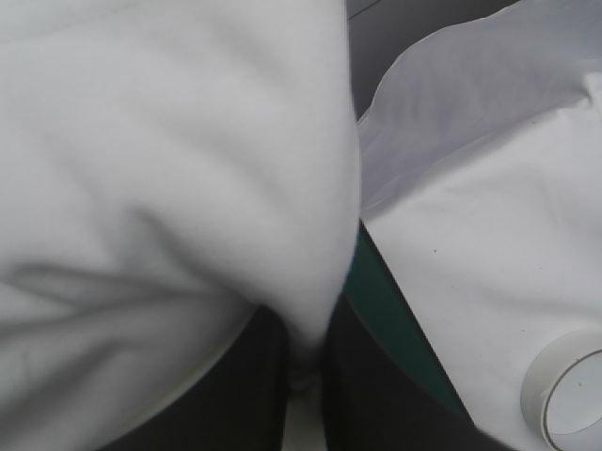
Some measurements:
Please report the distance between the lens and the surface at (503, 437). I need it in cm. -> 24.3 cm.
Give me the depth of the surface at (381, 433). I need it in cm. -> 6.2 cm.
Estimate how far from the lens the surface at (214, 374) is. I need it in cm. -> 8.0 cm.
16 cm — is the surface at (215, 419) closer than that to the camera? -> Yes.
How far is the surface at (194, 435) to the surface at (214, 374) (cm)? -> 1.9 cm.
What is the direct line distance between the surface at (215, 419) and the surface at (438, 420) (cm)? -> 3.2 cm.
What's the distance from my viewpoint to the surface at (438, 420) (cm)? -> 6.7 cm.
